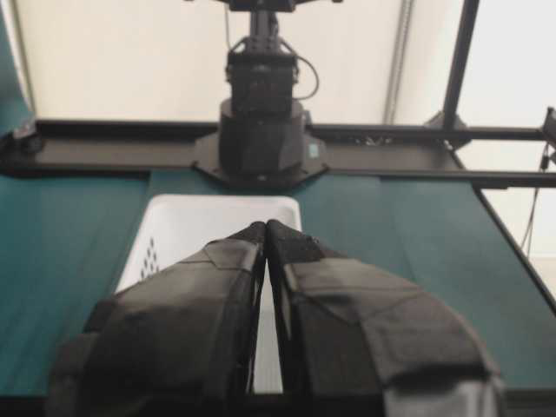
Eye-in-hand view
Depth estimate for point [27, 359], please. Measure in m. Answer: About 0.465m.
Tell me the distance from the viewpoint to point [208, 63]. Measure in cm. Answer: About 116.1cm.
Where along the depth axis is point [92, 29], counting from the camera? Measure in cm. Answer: About 112.3cm.
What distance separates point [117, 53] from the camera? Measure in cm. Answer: About 115.0cm.
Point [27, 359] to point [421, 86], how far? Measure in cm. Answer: About 98.2cm.
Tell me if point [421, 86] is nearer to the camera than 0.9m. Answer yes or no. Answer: No.
